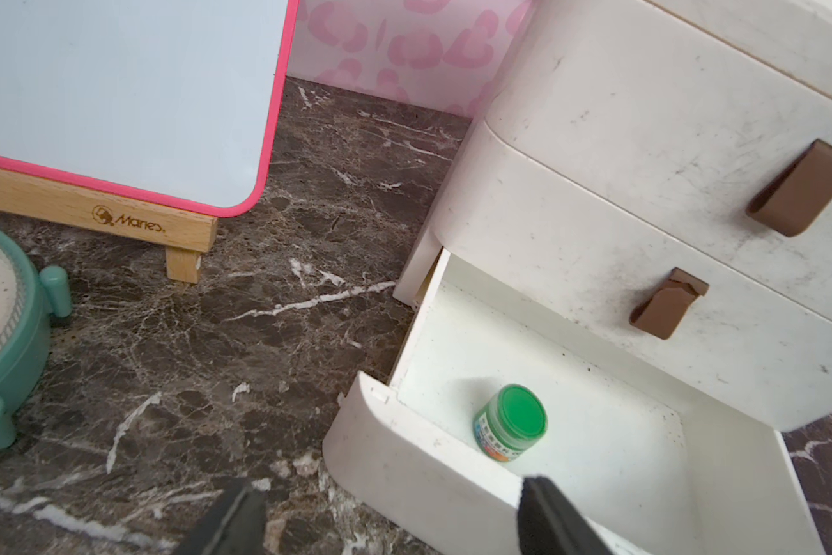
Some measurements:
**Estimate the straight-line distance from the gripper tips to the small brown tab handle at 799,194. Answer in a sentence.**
The small brown tab handle at 799,194 sits 0.212 m from the gripper's fingertips.

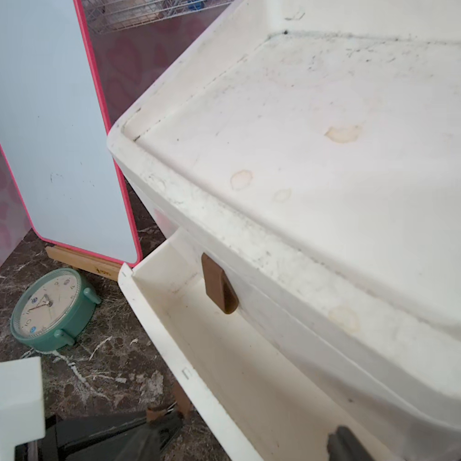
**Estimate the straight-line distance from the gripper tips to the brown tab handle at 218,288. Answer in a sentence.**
The brown tab handle at 218,288 sits 0.096 m from the gripper's fingertips.

